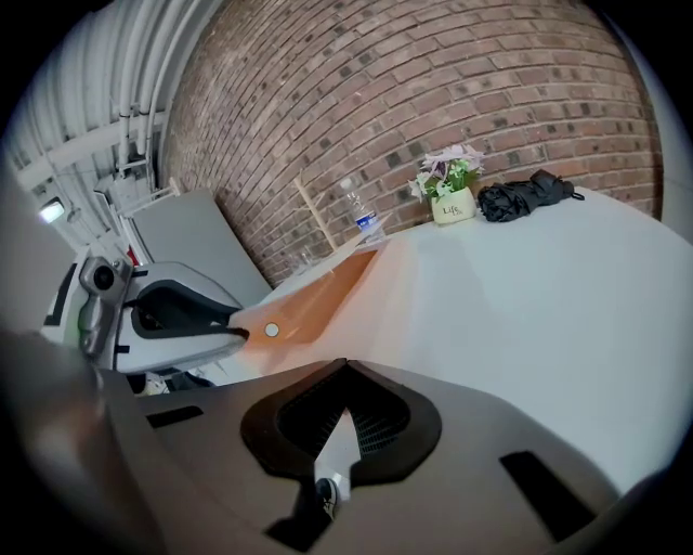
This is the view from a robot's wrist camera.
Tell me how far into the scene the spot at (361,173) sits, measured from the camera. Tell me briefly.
I'd say 51.2 centimetres.

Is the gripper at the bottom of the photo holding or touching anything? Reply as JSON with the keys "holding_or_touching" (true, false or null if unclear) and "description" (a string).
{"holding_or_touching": null, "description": "A pale, pointed piece shows at the dark opening of the gripper, but it is unclear whether it is a held object or part of the gripper."}

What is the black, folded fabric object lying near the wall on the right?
A folded umbrella

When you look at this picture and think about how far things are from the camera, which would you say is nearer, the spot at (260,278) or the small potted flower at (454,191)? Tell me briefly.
The small potted flower at (454,191) is closer to the camera.

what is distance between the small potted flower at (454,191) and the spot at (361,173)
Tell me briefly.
Estimated: 31.5 centimetres.

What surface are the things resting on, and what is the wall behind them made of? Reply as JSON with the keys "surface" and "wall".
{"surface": "white tabletop", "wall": "brick"}

